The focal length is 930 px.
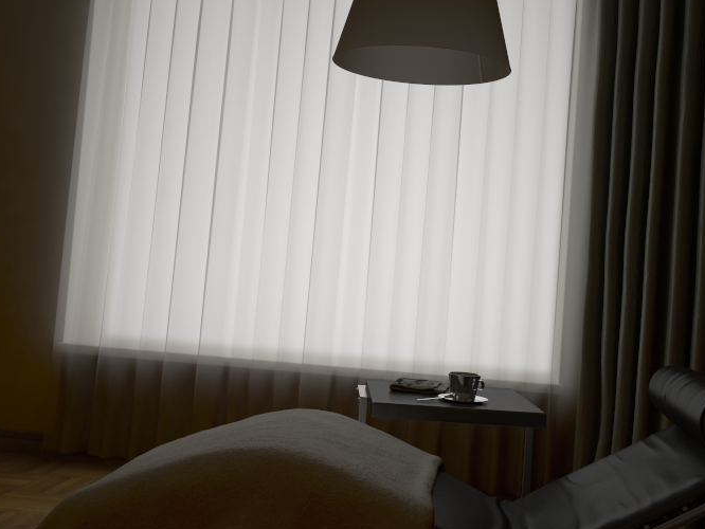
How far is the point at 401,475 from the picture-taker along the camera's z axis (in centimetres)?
212

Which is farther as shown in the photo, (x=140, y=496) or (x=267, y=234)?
(x=267, y=234)

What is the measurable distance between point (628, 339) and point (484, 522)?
57.1 inches

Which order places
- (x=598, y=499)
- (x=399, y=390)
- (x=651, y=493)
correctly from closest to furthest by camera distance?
1. (x=651, y=493)
2. (x=598, y=499)
3. (x=399, y=390)

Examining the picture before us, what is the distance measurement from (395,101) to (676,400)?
2044mm

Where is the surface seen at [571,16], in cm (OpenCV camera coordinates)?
(88, -100, 370)

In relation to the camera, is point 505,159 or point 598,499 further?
point 505,159

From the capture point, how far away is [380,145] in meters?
3.76

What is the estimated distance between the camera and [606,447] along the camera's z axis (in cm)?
347

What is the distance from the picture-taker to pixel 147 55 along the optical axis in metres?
3.90

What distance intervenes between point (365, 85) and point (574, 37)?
861mm

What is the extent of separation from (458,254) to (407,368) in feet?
1.66

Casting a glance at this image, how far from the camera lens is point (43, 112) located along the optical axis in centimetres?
406

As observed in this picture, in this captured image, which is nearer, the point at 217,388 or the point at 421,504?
the point at 421,504

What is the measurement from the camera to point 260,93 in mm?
3836

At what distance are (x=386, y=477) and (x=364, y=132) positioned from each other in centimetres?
200

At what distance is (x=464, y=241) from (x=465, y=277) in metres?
0.14

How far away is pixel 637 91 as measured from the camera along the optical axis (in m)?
3.39

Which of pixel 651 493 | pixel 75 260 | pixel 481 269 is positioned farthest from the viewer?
pixel 75 260

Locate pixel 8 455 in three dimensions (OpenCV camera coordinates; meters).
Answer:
(-1.43, 0.79, 4.01)

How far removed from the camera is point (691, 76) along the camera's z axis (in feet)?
10.6

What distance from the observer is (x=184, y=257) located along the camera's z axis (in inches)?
152

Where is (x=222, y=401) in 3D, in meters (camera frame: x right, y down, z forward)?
(-0.53, 0.56, 3.89)
